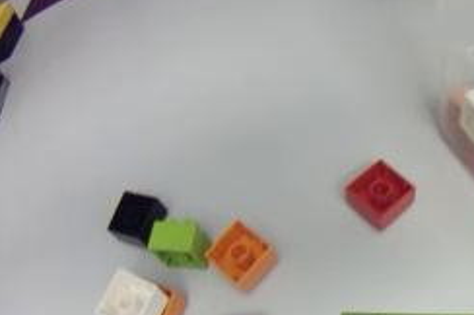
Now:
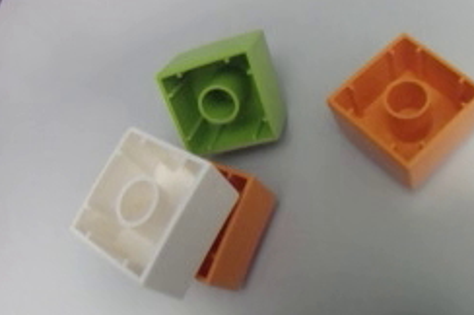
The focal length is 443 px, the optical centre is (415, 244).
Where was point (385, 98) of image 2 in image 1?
[229, 252]
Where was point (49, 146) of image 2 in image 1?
[58, 266]
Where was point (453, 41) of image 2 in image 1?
[270, 213]
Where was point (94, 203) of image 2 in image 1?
[106, 301]
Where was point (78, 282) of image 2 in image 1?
out of view
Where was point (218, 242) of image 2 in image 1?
out of view
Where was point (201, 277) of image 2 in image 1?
out of view
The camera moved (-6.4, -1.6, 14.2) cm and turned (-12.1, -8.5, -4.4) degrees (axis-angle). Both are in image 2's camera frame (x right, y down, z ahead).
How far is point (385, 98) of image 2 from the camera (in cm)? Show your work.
Same point in image 1: (229, 252)
Lens distortion: too large to triangulate
Depth by eye ≈ 11.6 cm
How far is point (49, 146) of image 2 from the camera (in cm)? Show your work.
Same point in image 1: (58, 266)
Lens distortion: too large to triangulate
Depth by eye ≈ 14.6 cm
